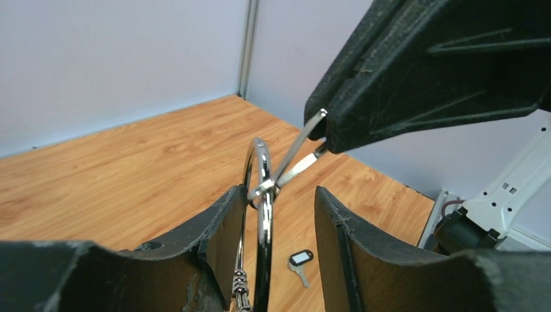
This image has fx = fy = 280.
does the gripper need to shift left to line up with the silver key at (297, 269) No.
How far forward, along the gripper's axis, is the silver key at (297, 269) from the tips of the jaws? About 6.9 centimeters.
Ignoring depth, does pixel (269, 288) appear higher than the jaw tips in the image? No.
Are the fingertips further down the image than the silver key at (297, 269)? No.
